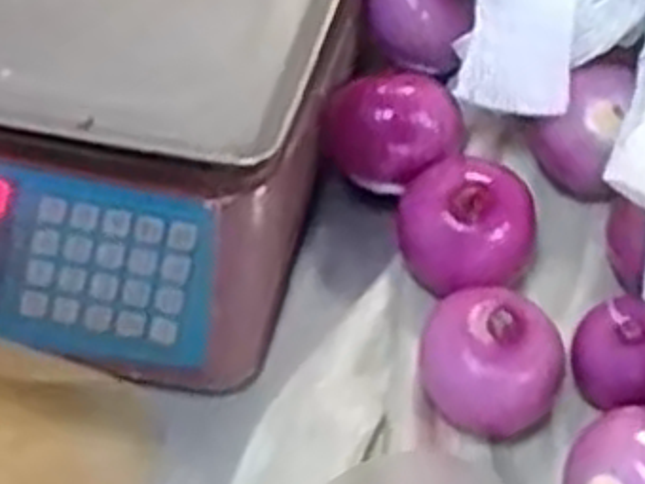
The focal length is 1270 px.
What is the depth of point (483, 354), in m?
0.730
